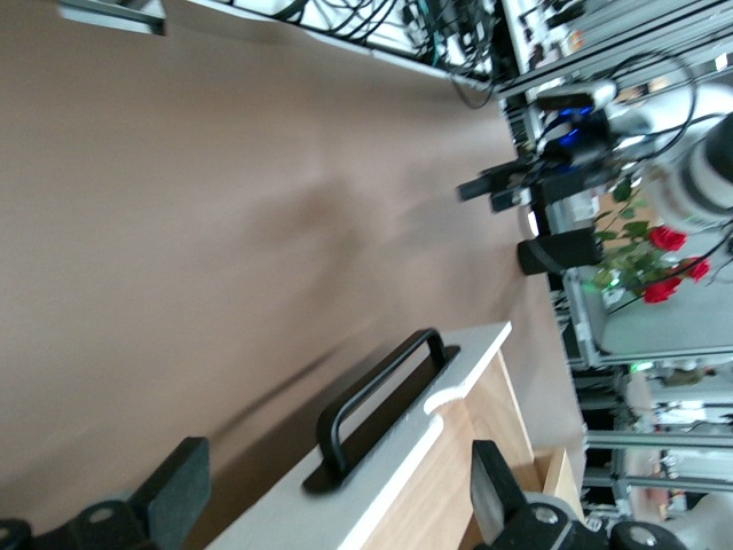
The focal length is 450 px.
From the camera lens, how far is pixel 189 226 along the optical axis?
36.7 centimetres

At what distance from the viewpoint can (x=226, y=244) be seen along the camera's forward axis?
39.6cm

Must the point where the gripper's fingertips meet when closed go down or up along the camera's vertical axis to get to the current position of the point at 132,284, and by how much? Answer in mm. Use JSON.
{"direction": "up", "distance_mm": 59}

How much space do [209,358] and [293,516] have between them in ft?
0.562

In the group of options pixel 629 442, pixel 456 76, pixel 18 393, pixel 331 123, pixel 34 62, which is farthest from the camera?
pixel 629 442

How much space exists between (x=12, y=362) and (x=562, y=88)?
577 mm

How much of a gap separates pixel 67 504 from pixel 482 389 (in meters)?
0.359

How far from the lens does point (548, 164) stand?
19.89 inches

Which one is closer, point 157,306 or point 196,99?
point 157,306

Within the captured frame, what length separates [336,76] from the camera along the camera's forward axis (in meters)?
0.596

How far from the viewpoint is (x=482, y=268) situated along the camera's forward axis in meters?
0.943

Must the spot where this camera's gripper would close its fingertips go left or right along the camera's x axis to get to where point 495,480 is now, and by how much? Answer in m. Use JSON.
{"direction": "right", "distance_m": 0.045}

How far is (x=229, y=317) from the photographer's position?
1.266ft

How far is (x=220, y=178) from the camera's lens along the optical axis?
40.3cm

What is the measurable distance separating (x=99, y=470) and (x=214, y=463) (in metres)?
0.088

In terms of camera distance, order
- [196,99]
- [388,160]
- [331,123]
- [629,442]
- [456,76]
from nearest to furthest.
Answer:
[196,99], [331,123], [388,160], [456,76], [629,442]

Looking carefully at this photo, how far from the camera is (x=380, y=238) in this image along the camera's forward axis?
0.620 metres

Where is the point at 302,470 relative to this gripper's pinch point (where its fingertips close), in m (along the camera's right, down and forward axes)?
(-0.031, 0.055, 0.108)

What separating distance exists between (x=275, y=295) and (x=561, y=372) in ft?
3.957

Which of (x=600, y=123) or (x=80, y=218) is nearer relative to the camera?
(x=80, y=218)

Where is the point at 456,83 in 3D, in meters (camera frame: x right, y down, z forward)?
(0.198, -0.452, 1.015)

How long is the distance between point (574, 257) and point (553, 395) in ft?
1.467

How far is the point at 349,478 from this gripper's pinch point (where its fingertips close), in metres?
0.095

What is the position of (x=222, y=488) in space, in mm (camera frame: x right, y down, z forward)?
(-118, 166, 352)

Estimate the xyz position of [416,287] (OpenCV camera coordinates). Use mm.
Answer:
(71, 11, 681)

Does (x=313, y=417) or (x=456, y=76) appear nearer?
(x=313, y=417)

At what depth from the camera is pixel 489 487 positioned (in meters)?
0.124
